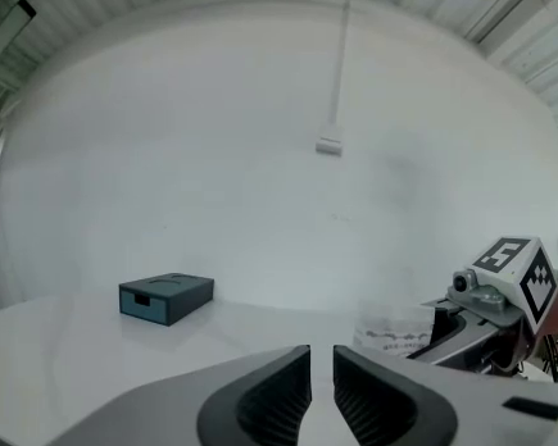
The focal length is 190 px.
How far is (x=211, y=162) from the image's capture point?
2.224 feet

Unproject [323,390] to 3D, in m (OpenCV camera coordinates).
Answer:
(0.053, 0.239, 0.211)

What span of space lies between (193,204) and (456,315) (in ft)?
2.38

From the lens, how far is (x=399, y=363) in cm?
5.9

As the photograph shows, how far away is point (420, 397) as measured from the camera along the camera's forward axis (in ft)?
0.11

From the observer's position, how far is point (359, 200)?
2.000 ft

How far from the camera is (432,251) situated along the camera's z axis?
55.7 centimetres

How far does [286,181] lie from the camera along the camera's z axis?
25.26 inches

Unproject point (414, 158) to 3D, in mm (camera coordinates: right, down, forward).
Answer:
(499, -268, 614)

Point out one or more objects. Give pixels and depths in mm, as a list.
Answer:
- tub (393, 332): 121 mm

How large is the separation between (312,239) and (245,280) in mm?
250

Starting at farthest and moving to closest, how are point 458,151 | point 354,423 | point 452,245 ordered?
point 458,151, point 452,245, point 354,423

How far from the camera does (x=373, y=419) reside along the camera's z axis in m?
0.05

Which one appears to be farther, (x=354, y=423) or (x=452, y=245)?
(x=452, y=245)

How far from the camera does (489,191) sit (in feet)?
1.85

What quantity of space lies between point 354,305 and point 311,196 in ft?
1.28

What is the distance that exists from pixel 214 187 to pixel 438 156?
2.794ft

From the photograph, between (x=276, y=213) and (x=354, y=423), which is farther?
(x=276, y=213)
